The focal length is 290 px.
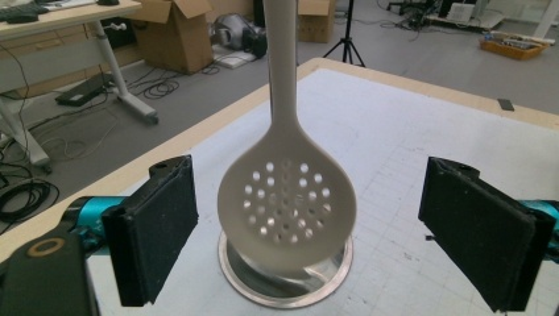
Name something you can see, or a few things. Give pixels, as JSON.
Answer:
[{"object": "spoon", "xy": [286, 203]}]

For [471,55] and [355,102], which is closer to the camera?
[355,102]

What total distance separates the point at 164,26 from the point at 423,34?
2418mm

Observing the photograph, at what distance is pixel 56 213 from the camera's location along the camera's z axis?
14.72 inches

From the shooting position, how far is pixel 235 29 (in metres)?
2.35

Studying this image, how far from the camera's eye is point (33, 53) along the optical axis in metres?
1.44

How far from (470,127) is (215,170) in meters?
0.44

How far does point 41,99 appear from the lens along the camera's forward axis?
6.381 feet

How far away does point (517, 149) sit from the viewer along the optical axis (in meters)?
0.44

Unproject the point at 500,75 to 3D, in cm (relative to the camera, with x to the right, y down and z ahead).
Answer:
(163.0, -60.9, 209.7)

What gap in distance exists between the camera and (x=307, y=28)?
2594 millimetres

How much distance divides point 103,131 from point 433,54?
2.57 meters

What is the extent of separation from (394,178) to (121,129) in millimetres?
1659

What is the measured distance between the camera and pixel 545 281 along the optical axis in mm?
282

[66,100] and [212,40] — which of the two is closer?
[66,100]

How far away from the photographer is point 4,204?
1.23m

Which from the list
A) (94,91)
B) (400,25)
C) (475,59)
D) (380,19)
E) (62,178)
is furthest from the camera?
(380,19)

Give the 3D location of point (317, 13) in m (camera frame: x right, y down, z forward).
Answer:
(0.327, -1.263, 2.493)
